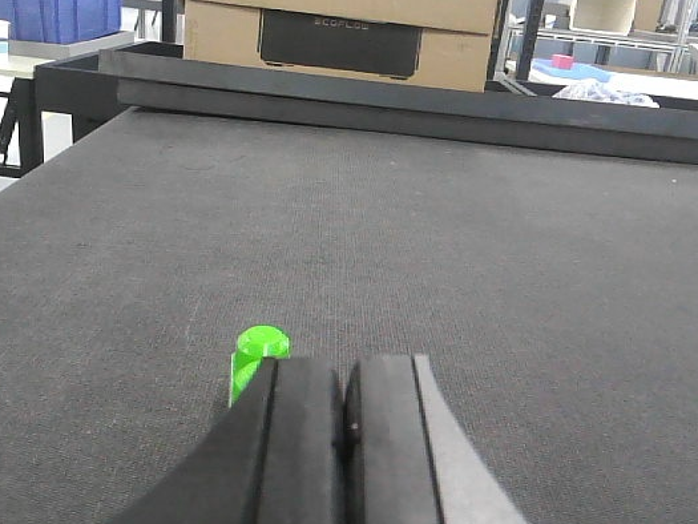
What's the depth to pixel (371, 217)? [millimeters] About 655 millimeters
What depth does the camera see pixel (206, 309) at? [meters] About 0.452 meters
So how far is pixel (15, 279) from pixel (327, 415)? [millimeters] About 438 millimeters
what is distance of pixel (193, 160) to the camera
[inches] About 30.2 inches
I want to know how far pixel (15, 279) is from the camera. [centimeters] About 46.6 centimeters
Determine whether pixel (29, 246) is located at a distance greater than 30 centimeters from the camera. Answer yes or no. Yes
